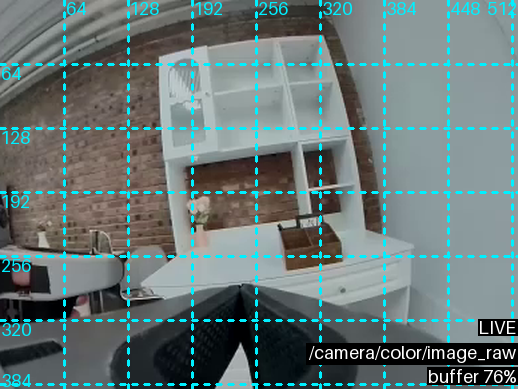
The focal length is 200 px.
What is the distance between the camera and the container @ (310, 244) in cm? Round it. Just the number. 66
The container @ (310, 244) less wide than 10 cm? No.
